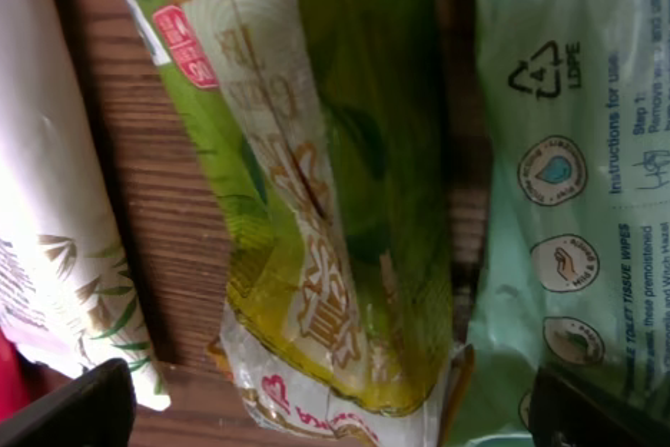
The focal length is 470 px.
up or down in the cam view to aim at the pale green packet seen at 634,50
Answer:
It's up.
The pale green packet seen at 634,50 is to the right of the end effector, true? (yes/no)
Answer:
yes
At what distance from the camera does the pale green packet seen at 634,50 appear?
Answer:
The depth is 7.1 cm.
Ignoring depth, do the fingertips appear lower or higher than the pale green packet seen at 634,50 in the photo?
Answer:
In the photo, the fingertips appear lower than the pale green packet seen at 634,50.
